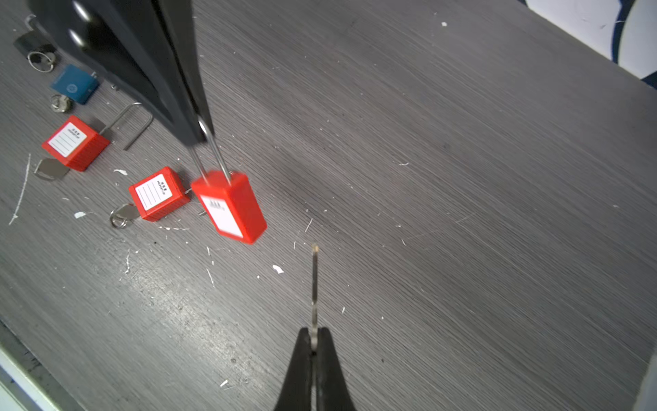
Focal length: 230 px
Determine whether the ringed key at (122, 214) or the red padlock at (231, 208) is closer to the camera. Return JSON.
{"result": "red padlock"}
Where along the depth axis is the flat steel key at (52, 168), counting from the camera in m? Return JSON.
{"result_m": 0.254}
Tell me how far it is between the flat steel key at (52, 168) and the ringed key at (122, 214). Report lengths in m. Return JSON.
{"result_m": 0.089}
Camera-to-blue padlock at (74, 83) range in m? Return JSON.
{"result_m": 0.274}
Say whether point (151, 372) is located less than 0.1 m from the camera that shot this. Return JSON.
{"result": false}
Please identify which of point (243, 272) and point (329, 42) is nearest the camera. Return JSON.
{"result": "point (243, 272)"}
